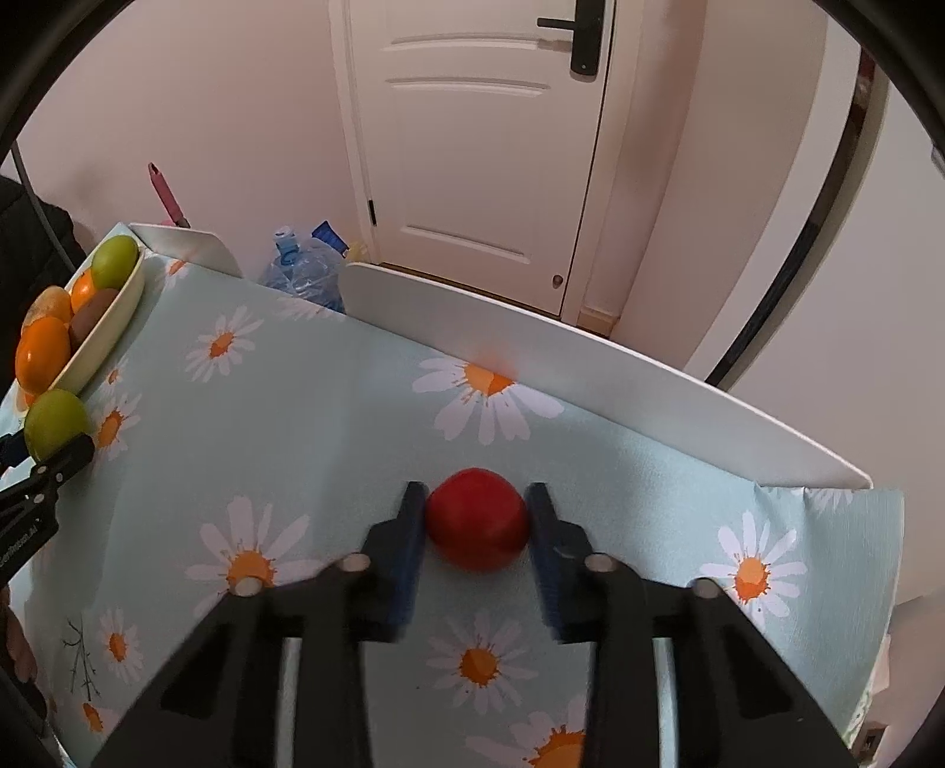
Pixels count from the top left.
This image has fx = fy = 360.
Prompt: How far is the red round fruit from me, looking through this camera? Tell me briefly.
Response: 10.0 cm.

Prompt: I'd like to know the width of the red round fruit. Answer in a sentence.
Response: It measures about 2.9 cm.

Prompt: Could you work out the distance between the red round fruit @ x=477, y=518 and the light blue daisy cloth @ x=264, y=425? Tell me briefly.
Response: ~10.5 cm

